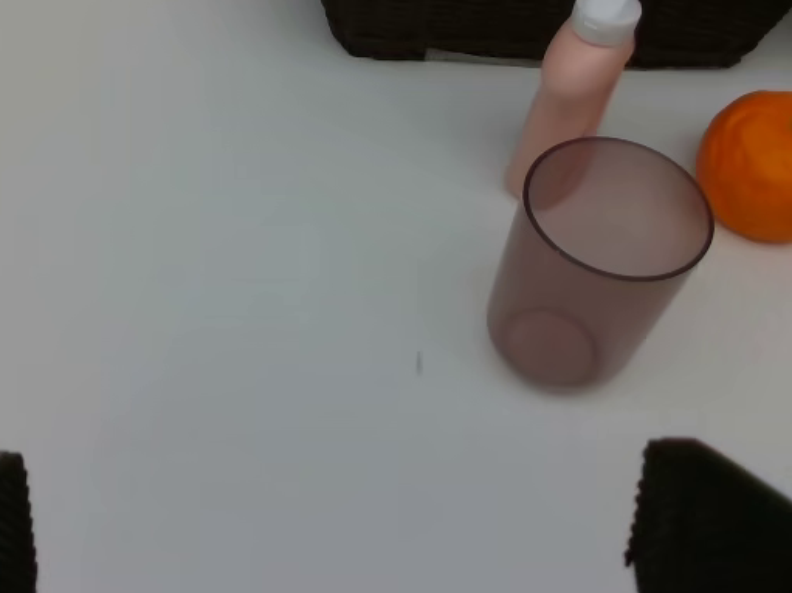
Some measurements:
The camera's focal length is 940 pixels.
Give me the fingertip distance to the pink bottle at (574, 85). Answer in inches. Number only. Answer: 13
